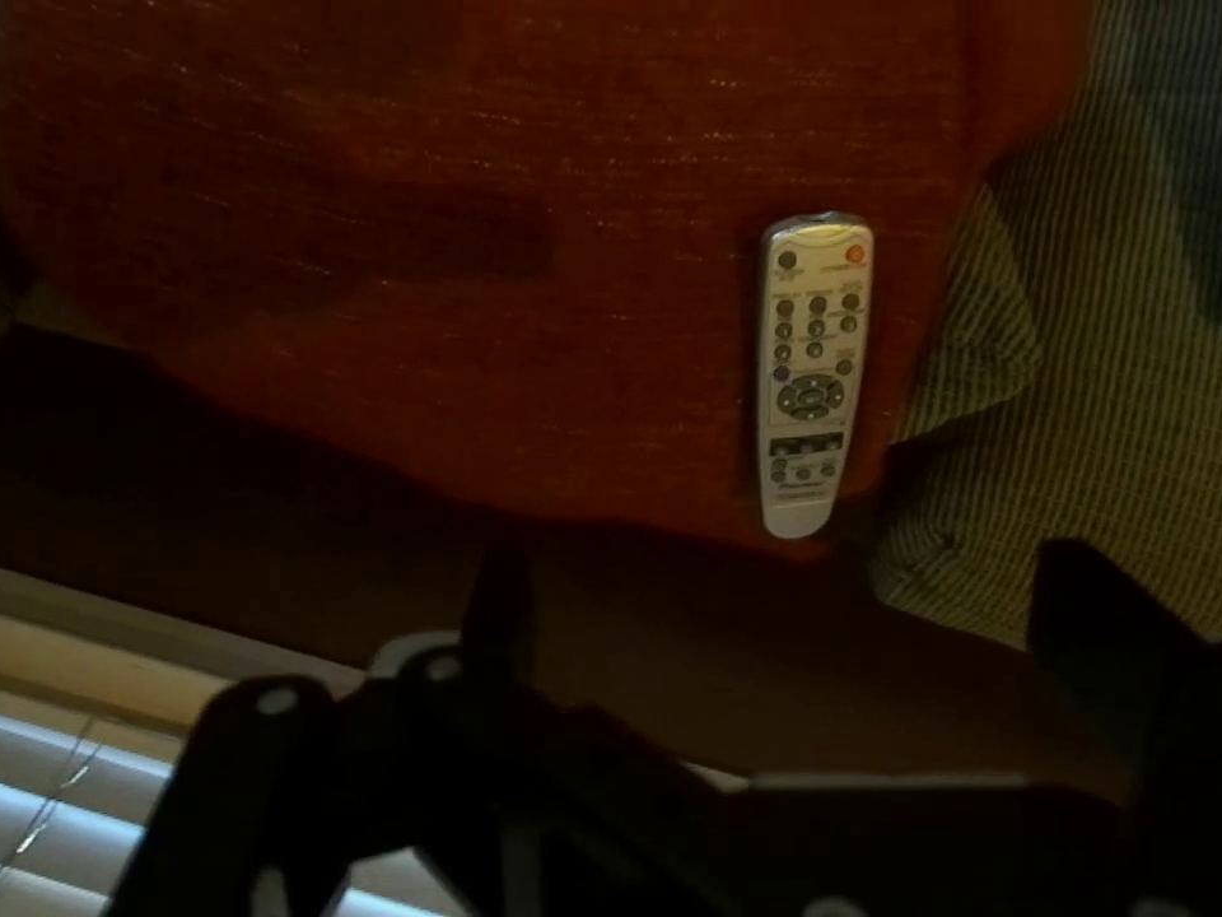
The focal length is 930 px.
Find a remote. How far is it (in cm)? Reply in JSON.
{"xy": [817, 246], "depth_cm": 37.8}
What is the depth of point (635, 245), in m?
0.407
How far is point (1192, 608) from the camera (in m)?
0.473
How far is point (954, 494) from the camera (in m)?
0.482
